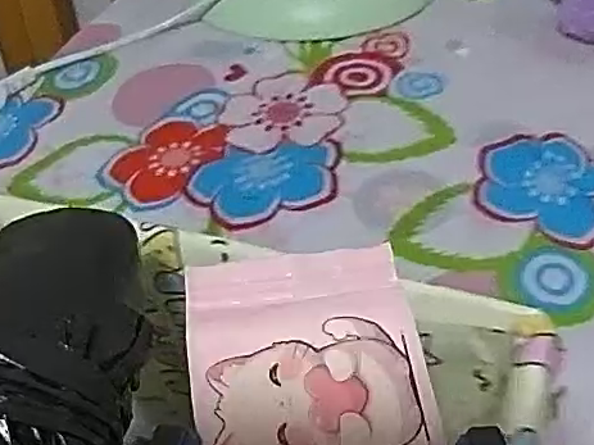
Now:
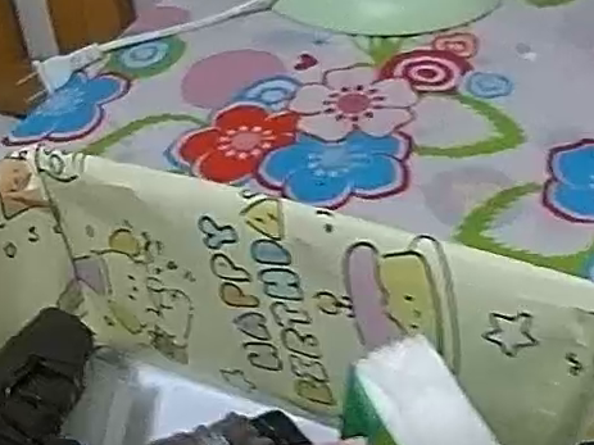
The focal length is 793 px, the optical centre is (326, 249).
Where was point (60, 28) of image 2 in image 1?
[6, 48]
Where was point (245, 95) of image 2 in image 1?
[175, 111]
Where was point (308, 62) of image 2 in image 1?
[238, 72]
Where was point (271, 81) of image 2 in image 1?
[201, 94]
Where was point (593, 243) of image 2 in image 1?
[525, 242]
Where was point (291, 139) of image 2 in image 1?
[220, 153]
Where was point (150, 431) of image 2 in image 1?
out of view
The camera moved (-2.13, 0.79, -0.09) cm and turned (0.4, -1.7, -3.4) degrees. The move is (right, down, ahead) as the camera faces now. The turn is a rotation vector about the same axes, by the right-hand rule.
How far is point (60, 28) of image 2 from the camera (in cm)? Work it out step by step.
Match in image 1: (6, 48)
Lens distortion: too large to triangulate
Estimated depth: about 77.5 cm
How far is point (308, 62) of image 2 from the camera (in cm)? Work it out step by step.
Match in image 1: (238, 72)
Lens distortion: small
Without the rotation = (238, 72) rotated by (-0.4, 1.7, 3.4) degrees = (272, 74)
Parallax in x = 272 - 308 = -36 px
Pixels from centre = 272 - 326 = -54 px
Depth = (focal length * move right - pixels from centre * move ahead) / parallax = (793 * (-2.13) - (-54) * (-0.09)) / (-36) = (-1689.09 - 4.86) / (-36) = -1693.95 / (-36) = 47.1 cm
